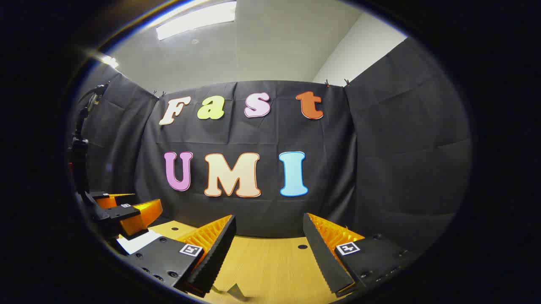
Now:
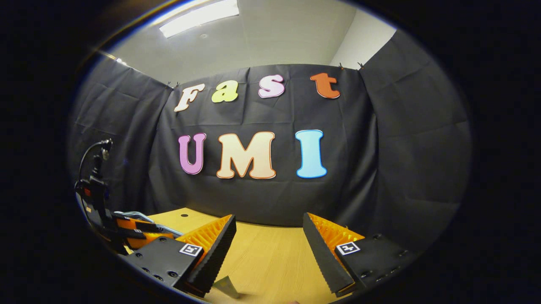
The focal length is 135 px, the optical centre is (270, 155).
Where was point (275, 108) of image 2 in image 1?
[260, 129]
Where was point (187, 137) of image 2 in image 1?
[173, 154]
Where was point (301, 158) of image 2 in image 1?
[284, 178]
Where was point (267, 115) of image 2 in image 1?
[253, 136]
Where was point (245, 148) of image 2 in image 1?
[231, 169]
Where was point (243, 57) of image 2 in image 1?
[231, 68]
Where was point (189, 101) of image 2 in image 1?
[175, 115]
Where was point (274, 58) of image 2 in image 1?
[263, 71]
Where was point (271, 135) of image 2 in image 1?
[256, 156]
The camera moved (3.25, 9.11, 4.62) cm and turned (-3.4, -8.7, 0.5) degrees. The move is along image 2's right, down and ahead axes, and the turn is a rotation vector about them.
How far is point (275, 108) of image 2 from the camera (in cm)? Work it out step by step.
In image 1: (260, 129)
Lens distortion: too large to triangulate
Depth ≈ 81.7 cm
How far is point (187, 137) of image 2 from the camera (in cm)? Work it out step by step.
In image 1: (173, 154)
Lens distortion: too large to triangulate
Depth ≈ 83.5 cm
